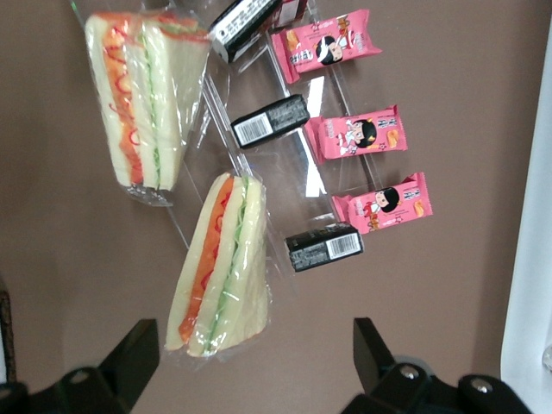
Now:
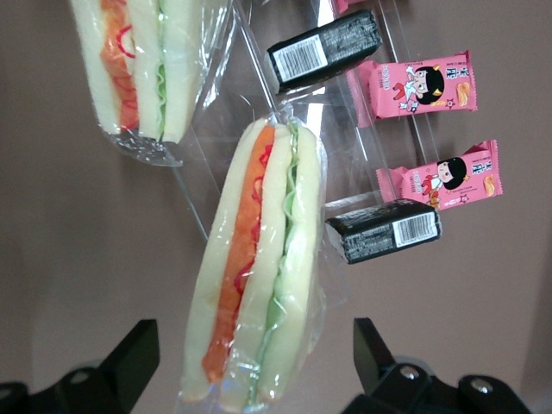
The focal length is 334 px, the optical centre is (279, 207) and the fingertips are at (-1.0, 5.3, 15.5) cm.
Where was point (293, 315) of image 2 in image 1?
[234, 302]
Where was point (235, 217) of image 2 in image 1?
[203, 242]
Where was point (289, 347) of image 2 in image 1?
[230, 320]
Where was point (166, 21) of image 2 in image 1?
[157, 128]
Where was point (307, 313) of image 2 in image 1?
[245, 301]
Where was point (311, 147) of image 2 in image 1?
[257, 194]
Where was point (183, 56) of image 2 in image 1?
[169, 144]
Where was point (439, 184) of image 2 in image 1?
[377, 208]
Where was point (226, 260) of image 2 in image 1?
[196, 269]
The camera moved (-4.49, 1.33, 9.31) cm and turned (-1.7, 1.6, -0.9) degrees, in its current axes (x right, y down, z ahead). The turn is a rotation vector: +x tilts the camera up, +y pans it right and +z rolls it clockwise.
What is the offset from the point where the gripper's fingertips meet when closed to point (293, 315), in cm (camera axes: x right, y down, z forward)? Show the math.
Match in image 1: (234, 302)
Lens distortion: small
Corrected for the turn = (234, 302) rotated by (1.7, -1.6, 0.9) degrees = (223, 291)
Parallax in x = 223 - 293 = -70 px
Pixels from centre = 223 - 279 = -56 px
Depth = (focal length * move right - pixels from centre * move ahead) / parallax = (334 * (-4.49) - (-56) * 9.31) / (-70) = (-1499.66 - (-521.36)) / (-70) = -978.3 / (-70) = 14.0 cm
Right of the camera = (x - centre x) * depth / focal length = (293 - 279) * 14.0 / 334 = 0.6 cm
Down from the camera = (y - centre y) * depth / focal length = (315 - 207) * 14.0 / 334 = 4.5 cm
Offset = (right, down, depth) - fingertips = (0.6, 4.5, 14.0) - (-1.0, 5.3, 15.5) = (1.6, -0.8, -1.5) cm
Between the fingers? yes
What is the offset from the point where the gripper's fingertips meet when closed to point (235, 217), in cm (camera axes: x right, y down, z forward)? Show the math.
Match in image 1: (203, 242)
Lens distortion: small
Corrected for the turn = (203, 242) rotated by (1.7, -1.6, 0.9) degrees = (193, 231)
Parallax in x = 193 - 235 = -42 px
Pixels from centre = 193 - 279 = -86 px
Depth = (focal length * move right - pixels from centre * move ahead) / parallax = (334 * (-4.49) - (-86) * 9.31) / (-42) = (-1499.66 - (-800.66)) / (-42) = -699 / (-42) = 16.6 cm
Right of the camera = (x - centre x) * depth / focal length = (235 - 279) * 16.6 / 334 = -2.2 cm
Down from the camera = (y - centre y) * depth / focal length = (217 - 207) * 16.6 / 334 = 0.5 cm
Offset = (right, down, depth) - fingertips = (-2.2, 0.5, 16.6) - (-1.0, 5.3, 15.5) = (-1.2, -4.8, 1.1) cm
Between the fingers? no
